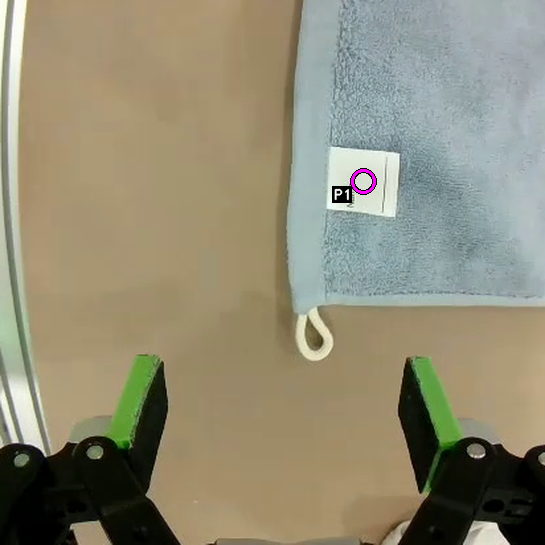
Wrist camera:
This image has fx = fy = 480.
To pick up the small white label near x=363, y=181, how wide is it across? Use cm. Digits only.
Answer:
3.6
